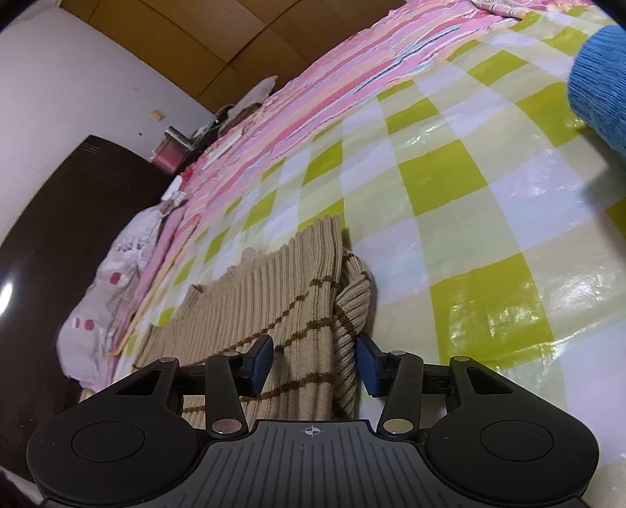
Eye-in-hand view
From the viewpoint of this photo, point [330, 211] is twenty-five centimetres away.
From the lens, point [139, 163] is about one hundred twenty-seven centimetres away.
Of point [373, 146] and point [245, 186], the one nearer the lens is point [373, 146].
